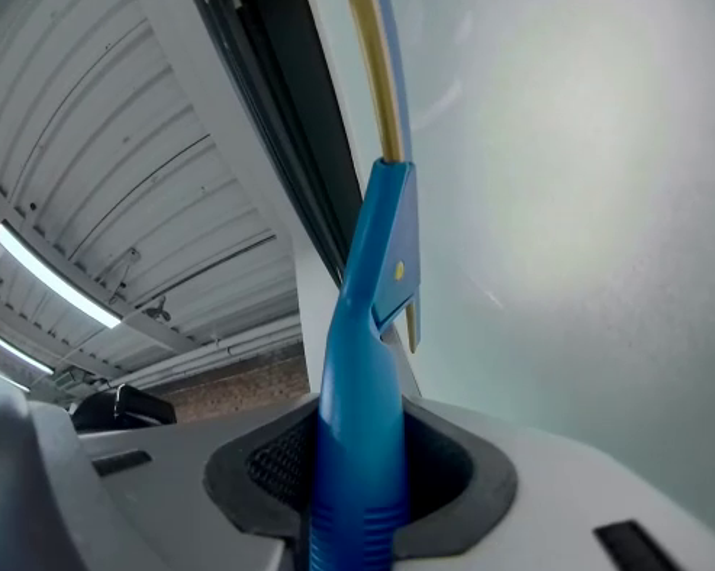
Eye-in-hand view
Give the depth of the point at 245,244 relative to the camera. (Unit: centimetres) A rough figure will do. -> Approximately 154 centimetres.
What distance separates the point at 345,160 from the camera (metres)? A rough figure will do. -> Looks like 0.30 metres.
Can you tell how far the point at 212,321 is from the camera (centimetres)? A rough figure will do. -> 211 centimetres.
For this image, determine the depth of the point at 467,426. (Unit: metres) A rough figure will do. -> 0.06 metres, roughly.
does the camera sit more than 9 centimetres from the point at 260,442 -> No
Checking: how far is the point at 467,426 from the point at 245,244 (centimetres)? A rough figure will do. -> I get 175 centimetres.
